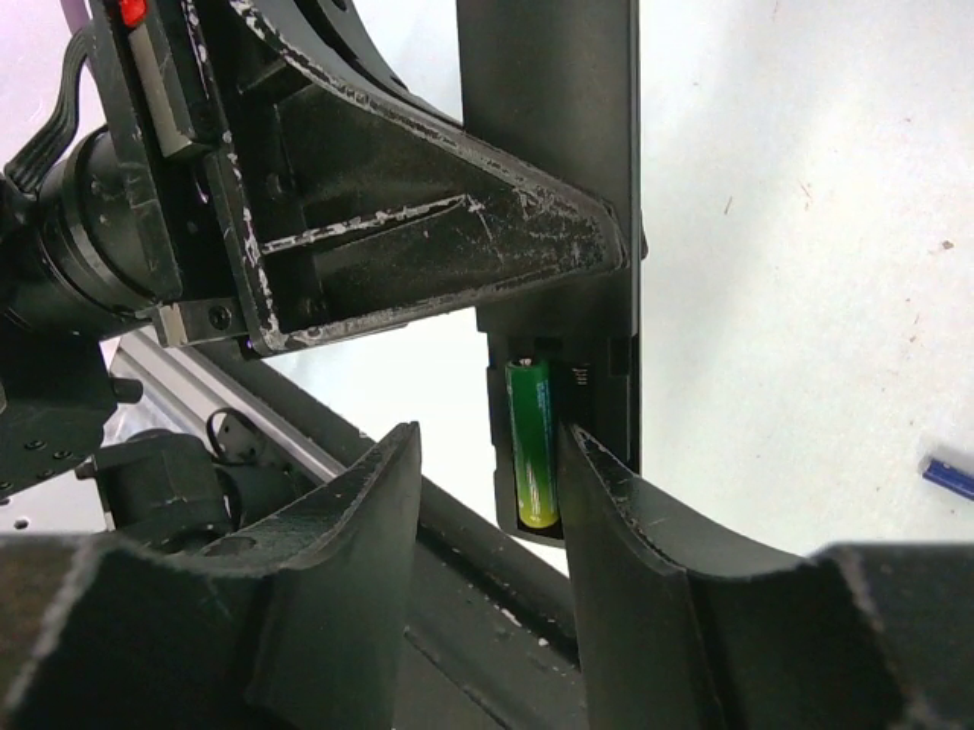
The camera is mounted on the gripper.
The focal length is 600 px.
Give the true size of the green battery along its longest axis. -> 4.3 cm
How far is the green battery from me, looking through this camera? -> 13.9 cm
